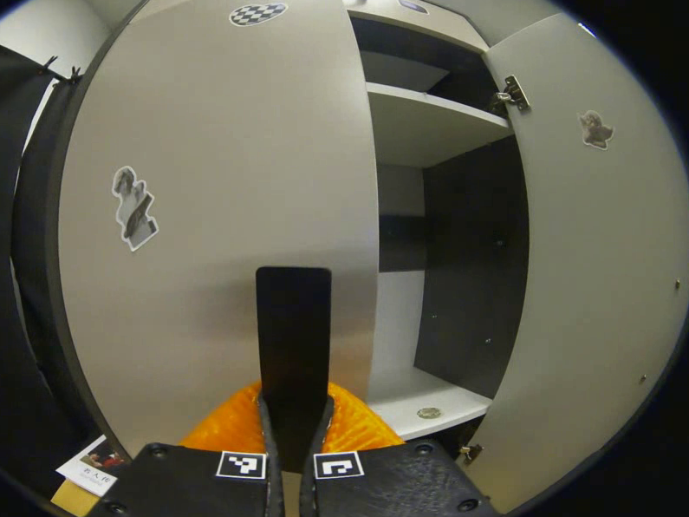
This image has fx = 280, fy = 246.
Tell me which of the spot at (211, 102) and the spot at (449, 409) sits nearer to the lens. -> the spot at (211, 102)
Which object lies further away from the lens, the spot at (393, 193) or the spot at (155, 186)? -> the spot at (393, 193)
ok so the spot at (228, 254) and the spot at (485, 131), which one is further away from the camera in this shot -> the spot at (485, 131)
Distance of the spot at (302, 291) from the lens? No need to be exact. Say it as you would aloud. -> eleven centimetres
